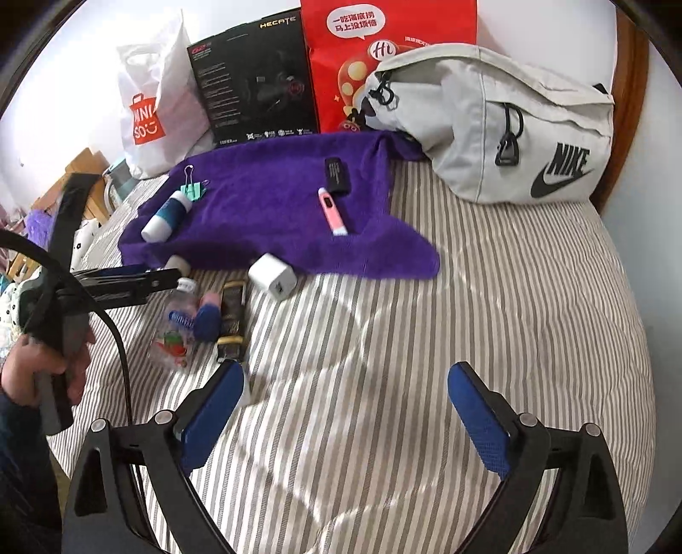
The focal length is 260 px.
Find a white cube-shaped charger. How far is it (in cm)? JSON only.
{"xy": [273, 276], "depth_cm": 20.0}
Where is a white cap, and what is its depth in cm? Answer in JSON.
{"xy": [187, 285], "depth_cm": 20.5}
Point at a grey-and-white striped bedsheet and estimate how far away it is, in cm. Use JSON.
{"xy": [490, 307], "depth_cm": 19.5}
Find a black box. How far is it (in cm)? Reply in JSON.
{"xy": [255, 81], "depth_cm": 29.7}
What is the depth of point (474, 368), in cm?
16.9
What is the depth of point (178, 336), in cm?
17.8
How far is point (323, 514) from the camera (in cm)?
12.3
